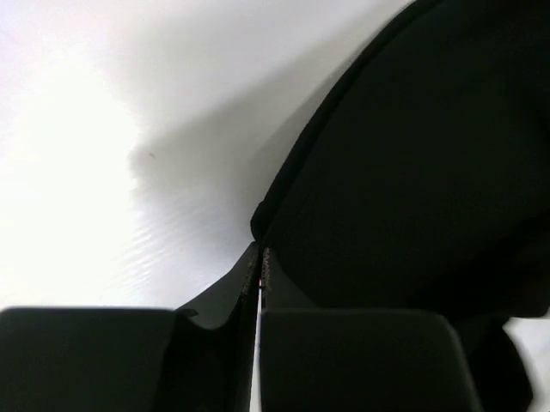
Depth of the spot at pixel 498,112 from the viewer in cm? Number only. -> 26.8
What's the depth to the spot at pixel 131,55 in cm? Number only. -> 19.1
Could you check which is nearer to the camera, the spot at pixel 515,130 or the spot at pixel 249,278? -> spot at pixel 249,278
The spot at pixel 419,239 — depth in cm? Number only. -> 27.6
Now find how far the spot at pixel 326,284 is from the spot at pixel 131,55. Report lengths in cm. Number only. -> 20.1
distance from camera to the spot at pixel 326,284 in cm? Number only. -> 25.8
